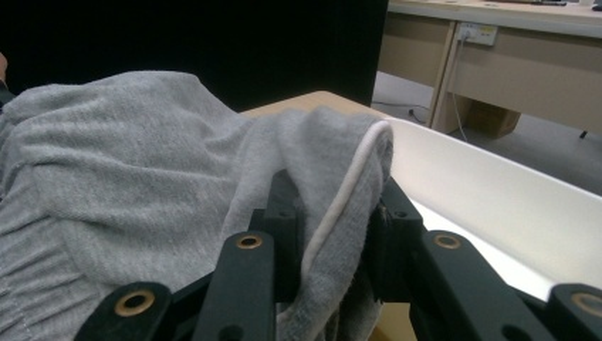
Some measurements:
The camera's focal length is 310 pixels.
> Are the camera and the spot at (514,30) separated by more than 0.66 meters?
yes
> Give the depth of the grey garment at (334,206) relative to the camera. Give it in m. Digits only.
0.088
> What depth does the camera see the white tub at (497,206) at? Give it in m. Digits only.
0.328
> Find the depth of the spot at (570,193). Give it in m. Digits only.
0.276
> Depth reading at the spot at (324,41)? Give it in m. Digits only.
1.416
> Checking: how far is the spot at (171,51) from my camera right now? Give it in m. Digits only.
1.038
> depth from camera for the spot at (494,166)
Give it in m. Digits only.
0.322
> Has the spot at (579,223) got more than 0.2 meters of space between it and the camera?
yes
